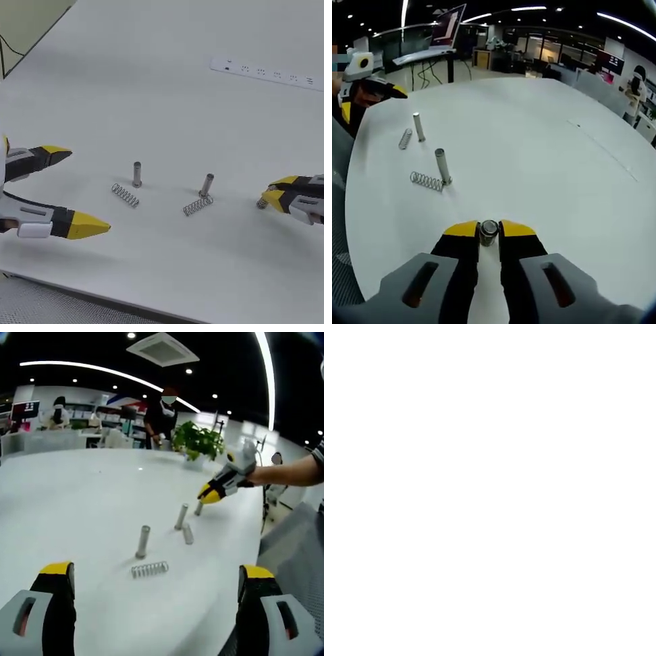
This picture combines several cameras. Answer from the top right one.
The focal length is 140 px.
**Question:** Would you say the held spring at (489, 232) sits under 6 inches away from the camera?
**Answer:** Yes

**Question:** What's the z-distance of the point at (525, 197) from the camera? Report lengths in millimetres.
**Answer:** The depth is 190 millimetres.

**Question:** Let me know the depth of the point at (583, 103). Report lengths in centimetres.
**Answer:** Roughly 58.7 centimetres.

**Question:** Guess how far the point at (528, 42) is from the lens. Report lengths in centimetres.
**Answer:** The depth is 351.2 centimetres.

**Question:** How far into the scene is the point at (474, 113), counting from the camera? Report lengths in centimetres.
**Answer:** Around 34.7 centimetres.

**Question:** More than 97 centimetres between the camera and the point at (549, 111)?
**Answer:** No

